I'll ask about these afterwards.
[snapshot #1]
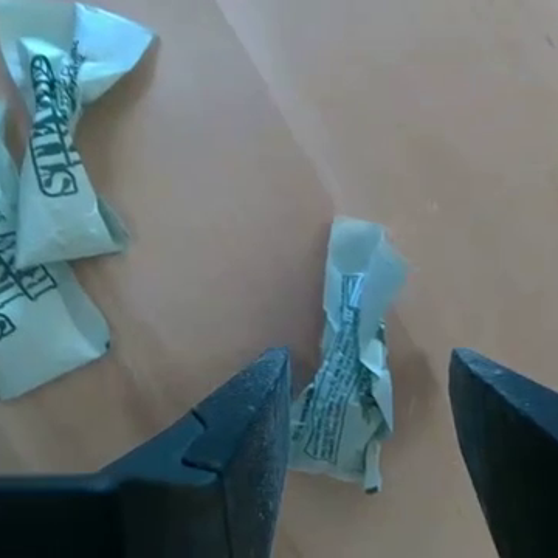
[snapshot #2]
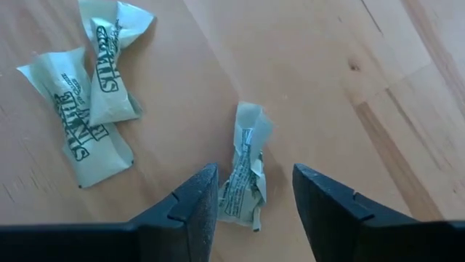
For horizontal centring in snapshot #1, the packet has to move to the right.
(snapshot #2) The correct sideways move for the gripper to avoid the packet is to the right.
